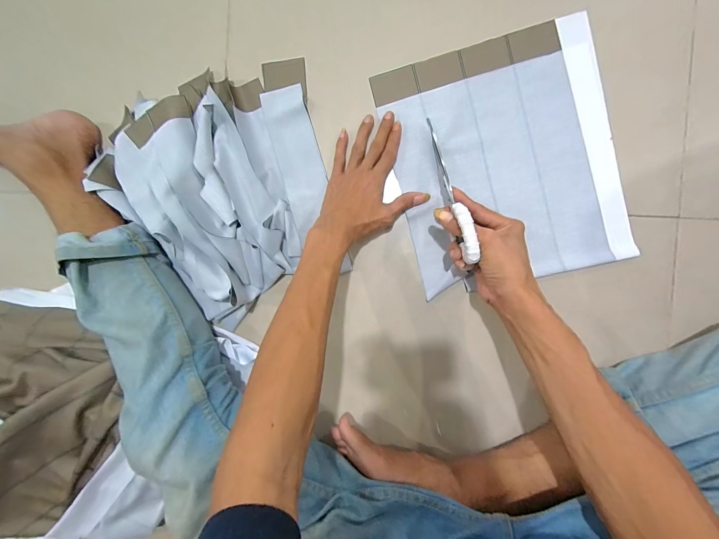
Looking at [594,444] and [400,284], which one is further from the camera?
[400,284]

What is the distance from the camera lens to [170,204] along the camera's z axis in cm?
40.0

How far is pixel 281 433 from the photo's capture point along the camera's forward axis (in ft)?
0.74

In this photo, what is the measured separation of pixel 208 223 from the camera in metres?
0.41

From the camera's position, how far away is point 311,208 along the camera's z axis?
0.43 meters

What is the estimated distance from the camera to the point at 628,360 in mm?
385

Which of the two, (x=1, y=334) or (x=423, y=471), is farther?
(x=1, y=334)

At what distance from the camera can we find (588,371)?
28.2 centimetres

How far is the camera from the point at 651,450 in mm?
253

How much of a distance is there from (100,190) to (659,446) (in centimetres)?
68.0

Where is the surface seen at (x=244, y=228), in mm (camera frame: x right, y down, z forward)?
(-155, -56, 416)

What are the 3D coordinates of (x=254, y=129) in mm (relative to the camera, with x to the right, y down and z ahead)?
(-146, -194, 425)

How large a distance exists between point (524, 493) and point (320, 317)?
319 mm

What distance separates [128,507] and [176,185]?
0.44 meters

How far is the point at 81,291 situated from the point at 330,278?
12.29 inches

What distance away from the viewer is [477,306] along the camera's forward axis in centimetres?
40.5

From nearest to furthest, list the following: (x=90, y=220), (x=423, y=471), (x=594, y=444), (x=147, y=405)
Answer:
(x=594, y=444)
(x=147, y=405)
(x=423, y=471)
(x=90, y=220)

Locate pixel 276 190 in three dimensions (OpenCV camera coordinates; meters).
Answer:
(-0.116, -0.110, 0.428)

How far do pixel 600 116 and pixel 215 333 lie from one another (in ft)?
1.90

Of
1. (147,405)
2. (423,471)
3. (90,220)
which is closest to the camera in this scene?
(147,405)

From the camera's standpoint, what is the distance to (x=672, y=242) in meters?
0.38

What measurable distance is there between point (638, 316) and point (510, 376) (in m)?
0.17

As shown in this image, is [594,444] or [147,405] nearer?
[594,444]
